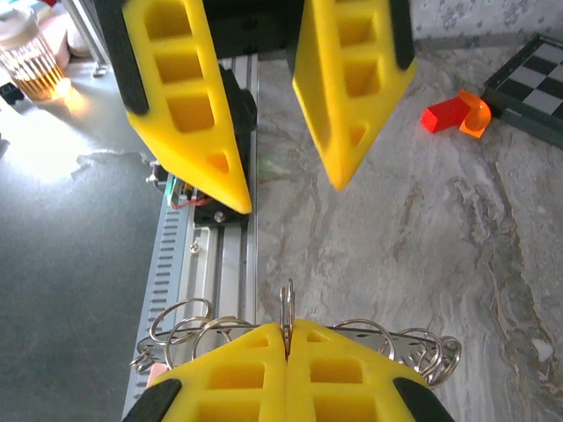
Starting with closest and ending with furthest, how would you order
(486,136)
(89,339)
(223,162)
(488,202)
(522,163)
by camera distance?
(223,162), (89,339), (488,202), (522,163), (486,136)

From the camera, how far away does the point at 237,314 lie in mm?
379

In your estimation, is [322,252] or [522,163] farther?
[522,163]

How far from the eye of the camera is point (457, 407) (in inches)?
12.59

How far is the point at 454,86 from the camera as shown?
0.57 metres

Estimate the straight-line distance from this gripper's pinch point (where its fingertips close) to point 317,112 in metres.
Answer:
0.07

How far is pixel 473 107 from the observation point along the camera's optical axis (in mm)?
514

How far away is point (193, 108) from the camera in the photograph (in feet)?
0.30

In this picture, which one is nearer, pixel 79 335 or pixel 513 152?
pixel 79 335

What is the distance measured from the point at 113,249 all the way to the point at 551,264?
525 millimetres

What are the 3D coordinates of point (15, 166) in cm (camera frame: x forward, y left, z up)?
(52.0, 40.9, 6.9)

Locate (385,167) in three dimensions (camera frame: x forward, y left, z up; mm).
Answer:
(483, -145, 62)

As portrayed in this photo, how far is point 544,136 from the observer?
486 mm

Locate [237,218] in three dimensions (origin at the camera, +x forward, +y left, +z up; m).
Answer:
(0.439, 0.058, -0.009)

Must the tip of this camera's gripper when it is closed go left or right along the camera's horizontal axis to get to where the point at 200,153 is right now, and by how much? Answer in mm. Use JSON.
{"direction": "left", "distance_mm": 23}

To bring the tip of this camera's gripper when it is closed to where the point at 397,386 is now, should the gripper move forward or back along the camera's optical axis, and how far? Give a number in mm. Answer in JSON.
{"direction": "back", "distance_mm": 33}

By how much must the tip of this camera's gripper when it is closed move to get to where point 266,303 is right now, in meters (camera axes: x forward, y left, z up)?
(0.291, 0.019, -0.068)

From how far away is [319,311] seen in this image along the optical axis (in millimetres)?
376

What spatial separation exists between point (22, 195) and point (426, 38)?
0.75m

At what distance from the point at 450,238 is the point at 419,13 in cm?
45.7

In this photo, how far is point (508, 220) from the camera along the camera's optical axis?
0.43m

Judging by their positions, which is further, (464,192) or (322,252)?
(464,192)

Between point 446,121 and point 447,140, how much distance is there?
0.03 metres

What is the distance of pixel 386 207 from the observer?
0.45 metres

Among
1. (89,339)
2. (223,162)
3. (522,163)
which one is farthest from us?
(522,163)

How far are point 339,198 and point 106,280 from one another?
30.7cm

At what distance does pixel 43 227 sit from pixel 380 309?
444 millimetres
